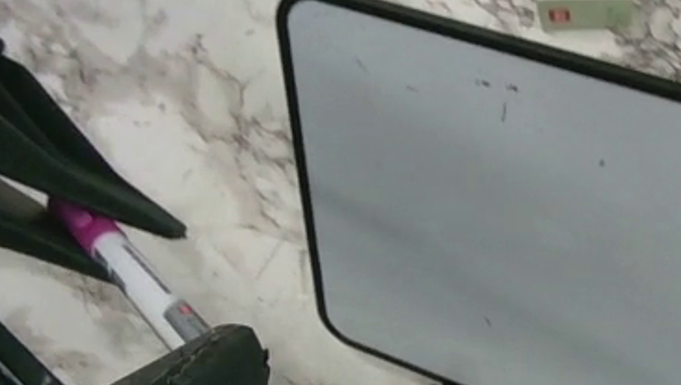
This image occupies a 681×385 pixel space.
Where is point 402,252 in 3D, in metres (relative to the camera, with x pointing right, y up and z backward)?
(0.030, -0.028, -0.382)

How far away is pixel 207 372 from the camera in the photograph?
0.122 m

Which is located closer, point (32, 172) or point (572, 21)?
point (32, 172)

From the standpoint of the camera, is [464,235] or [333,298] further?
[333,298]

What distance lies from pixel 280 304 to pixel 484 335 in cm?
15.2

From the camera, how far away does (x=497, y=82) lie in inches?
11.62

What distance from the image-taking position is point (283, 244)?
0.509 metres

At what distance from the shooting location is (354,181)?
1.213ft

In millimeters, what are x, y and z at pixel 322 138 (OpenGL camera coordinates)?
(-6, 23, -365)

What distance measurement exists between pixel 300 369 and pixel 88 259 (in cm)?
24.9

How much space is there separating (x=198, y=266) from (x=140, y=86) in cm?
13.6

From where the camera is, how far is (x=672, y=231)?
287mm

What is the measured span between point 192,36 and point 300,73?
0.251 m

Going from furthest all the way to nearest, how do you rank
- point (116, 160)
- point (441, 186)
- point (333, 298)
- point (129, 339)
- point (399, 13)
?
point (116, 160)
point (129, 339)
point (333, 298)
point (441, 186)
point (399, 13)

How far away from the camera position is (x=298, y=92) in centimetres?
35.6

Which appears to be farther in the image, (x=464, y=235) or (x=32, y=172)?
(x=464, y=235)

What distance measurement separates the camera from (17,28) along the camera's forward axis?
63.2 centimetres

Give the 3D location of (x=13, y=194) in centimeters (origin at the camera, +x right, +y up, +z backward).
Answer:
(-9.0, -0.1, -25.4)

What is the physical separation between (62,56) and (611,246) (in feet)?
1.426

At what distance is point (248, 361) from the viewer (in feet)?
0.460

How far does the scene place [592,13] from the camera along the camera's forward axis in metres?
0.467

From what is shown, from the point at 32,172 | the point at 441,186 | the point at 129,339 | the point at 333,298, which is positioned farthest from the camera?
the point at 129,339

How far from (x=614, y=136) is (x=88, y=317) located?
0.374 meters
